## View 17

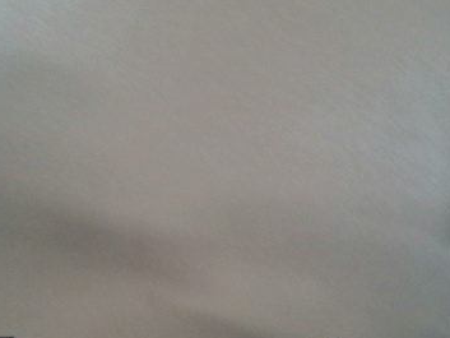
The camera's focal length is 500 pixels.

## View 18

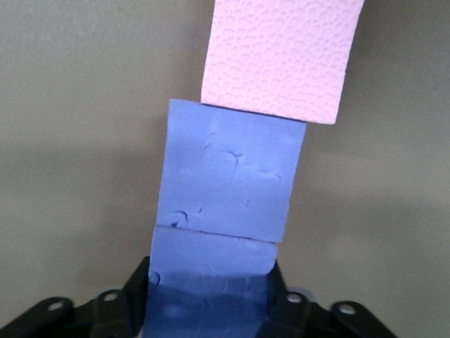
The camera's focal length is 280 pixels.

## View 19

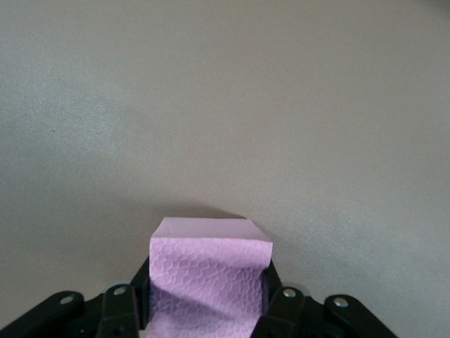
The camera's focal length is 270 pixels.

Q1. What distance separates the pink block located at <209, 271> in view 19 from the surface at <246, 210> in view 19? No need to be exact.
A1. Around 8 cm.

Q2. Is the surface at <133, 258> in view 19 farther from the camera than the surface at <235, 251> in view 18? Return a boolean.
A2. True

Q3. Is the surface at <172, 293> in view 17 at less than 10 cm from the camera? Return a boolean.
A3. False

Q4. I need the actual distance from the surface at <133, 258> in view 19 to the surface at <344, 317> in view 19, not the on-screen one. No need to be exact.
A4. Around 14 cm.

